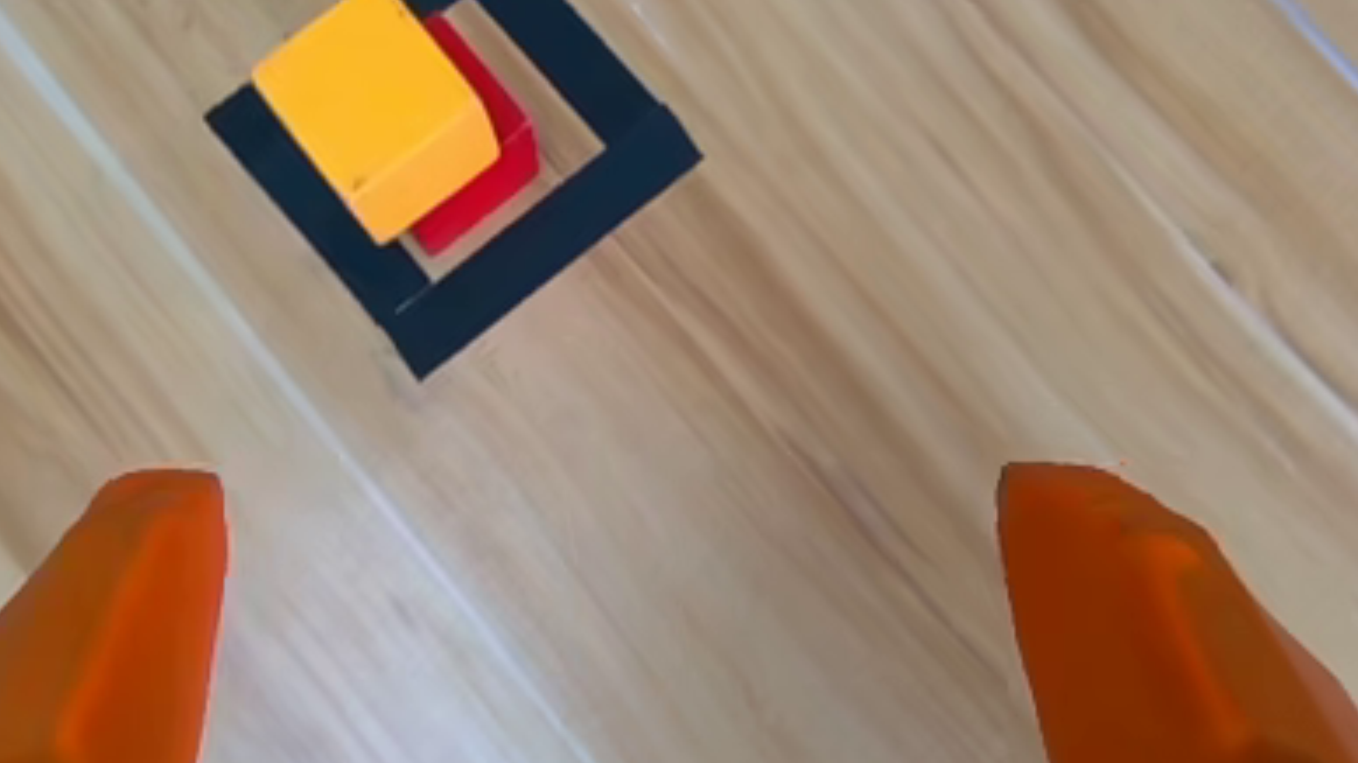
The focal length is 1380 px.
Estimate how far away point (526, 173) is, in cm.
38.0
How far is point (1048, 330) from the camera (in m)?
0.375
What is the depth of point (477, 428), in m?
0.380
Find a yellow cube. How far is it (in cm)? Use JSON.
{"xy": [362, 85], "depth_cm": 31.1}
